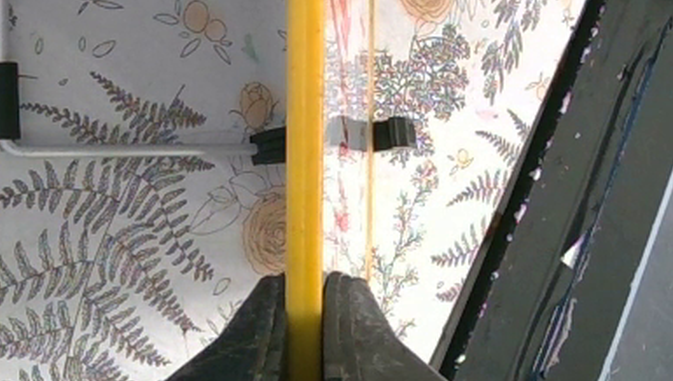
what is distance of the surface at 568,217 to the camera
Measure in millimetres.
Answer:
Measured from the camera, the surface at 568,217 is 450 mm away.
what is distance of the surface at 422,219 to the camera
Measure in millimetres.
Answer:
Measured from the camera, the surface at 422,219 is 380 mm away.
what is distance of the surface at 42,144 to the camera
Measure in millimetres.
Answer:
Measured from the camera, the surface at 42,144 is 268 mm away.
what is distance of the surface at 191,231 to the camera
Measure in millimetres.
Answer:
Measured from the camera, the surface at 191,231 is 304 mm away.
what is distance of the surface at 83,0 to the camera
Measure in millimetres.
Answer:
Measured from the camera, the surface at 83,0 is 274 mm away.
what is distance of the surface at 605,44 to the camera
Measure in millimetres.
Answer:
Measured from the camera, the surface at 605,44 is 464 mm away.
